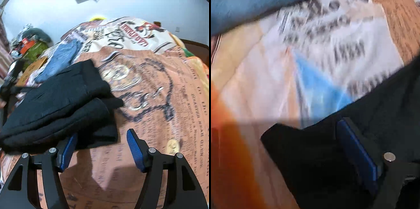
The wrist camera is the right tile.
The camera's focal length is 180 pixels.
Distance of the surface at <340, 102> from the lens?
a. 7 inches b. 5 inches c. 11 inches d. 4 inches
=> b. 5 inches
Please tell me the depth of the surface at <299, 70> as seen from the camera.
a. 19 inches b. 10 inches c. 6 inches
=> c. 6 inches
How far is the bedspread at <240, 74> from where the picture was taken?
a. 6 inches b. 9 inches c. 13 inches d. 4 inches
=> a. 6 inches
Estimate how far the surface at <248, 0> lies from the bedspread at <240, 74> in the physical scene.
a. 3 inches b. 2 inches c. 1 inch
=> a. 3 inches
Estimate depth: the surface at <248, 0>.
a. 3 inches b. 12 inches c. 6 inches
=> c. 6 inches
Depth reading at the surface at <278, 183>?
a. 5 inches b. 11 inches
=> a. 5 inches
